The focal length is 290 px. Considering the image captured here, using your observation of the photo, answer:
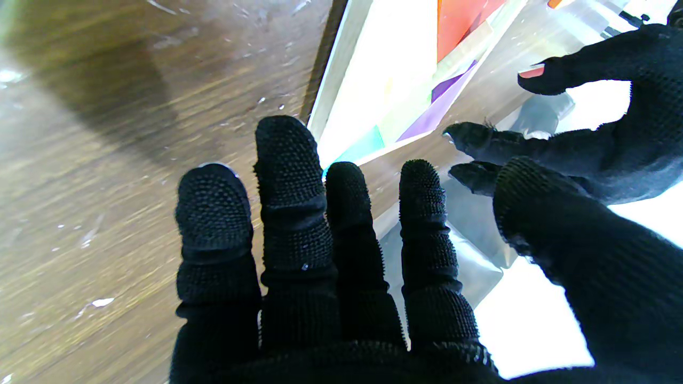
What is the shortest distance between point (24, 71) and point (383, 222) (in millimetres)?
461

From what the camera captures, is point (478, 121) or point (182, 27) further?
point (478, 121)

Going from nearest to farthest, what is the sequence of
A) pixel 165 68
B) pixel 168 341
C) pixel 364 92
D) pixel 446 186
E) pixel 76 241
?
pixel 165 68 < pixel 76 241 < pixel 364 92 < pixel 168 341 < pixel 446 186

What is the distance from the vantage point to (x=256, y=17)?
0.09m

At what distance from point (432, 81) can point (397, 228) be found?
0.35 meters

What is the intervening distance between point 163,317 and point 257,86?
18.8 cm

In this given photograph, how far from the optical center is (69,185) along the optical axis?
0.09 meters

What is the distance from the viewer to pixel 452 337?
0.10 m

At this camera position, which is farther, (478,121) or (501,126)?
(501,126)

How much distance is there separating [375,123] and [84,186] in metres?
0.14

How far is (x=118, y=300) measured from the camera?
0.15 m

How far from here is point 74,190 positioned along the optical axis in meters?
0.09

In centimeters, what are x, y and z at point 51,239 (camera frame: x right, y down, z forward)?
(-10.1, 1.7, 9.8)

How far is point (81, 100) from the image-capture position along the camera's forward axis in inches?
2.92

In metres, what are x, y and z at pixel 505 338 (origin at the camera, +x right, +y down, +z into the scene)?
(0.271, 0.257, 0.501)

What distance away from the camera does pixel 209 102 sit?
10.1cm

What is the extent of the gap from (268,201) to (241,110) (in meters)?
0.06

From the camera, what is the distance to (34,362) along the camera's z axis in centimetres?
14.0

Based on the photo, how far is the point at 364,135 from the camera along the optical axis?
189 mm

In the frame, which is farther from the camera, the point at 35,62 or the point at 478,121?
the point at 478,121

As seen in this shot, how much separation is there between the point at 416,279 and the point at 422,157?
29.5 centimetres

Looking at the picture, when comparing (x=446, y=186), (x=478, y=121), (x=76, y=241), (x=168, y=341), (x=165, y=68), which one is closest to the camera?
(x=165, y=68)

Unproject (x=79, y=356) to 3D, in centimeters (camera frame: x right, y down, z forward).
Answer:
(-15.4, 9.5, 16.4)
